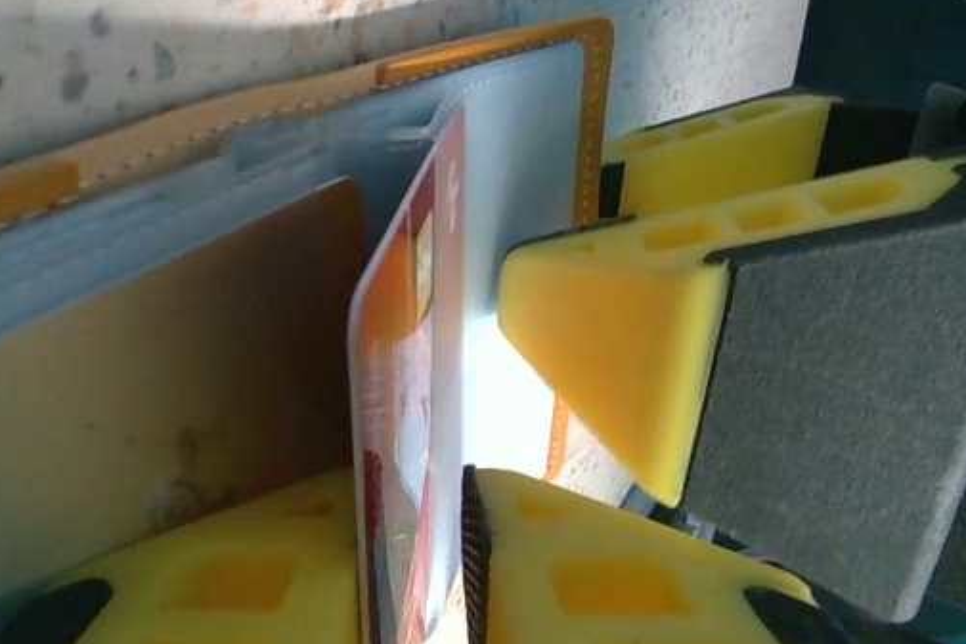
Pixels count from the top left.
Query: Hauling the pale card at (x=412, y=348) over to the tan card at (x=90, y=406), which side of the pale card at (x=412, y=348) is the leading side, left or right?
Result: left
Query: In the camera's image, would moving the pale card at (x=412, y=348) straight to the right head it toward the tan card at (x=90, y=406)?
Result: no
